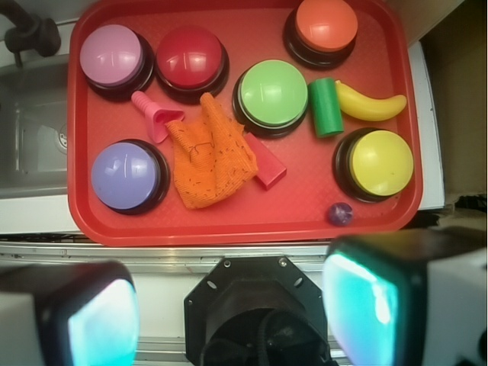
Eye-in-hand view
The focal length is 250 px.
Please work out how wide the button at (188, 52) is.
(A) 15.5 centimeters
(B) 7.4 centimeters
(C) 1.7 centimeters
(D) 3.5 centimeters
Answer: (B)
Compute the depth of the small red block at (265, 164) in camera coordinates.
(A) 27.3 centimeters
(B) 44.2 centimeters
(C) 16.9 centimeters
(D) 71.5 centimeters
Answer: (A)
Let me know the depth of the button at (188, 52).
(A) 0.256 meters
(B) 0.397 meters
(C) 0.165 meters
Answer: (A)
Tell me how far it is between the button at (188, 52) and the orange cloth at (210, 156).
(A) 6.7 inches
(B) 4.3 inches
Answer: (B)
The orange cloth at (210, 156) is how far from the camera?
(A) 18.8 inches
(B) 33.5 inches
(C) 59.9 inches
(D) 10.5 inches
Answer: (D)
